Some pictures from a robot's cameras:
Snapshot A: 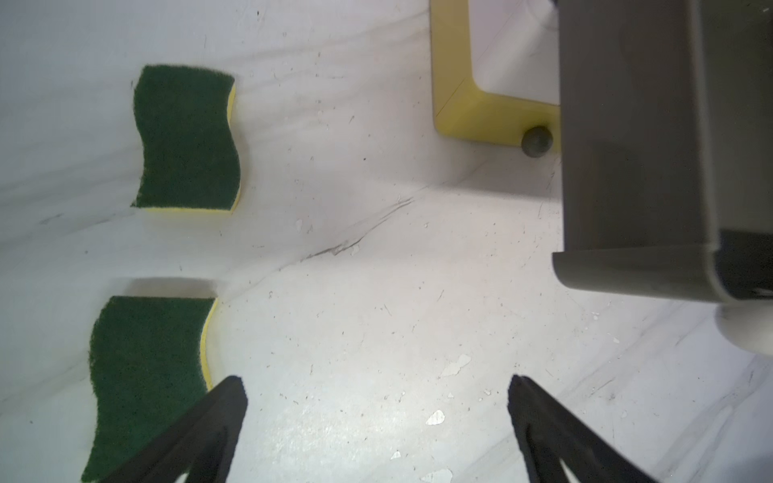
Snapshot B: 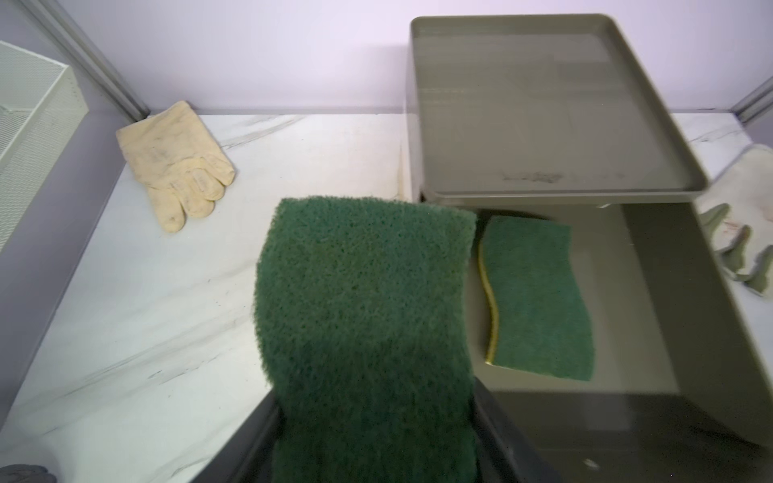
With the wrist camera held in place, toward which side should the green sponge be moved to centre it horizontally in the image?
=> left
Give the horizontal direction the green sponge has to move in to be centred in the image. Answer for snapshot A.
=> right
